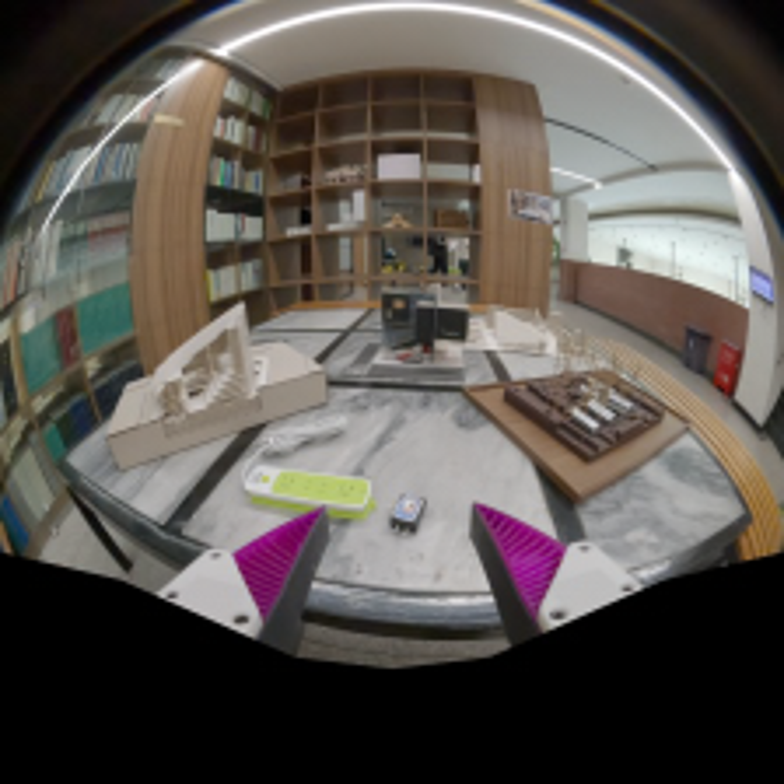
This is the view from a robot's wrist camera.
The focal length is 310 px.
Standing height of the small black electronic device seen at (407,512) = 0.9 inches
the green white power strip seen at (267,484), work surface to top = 1.2 inches
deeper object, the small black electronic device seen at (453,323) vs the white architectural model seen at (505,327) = the white architectural model
